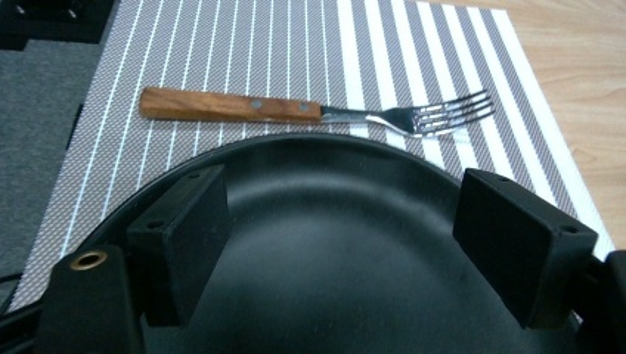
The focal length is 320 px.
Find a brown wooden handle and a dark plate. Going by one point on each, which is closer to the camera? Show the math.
Brown wooden handle: pixel (166, 103), depth: about 17.1 cm
Dark plate: pixel (346, 276), depth: about 15.0 cm
Compare the depths: 15.0 < 17.1
Answer: dark plate
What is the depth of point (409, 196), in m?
0.163
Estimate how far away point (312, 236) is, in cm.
15.6
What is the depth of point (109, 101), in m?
0.182
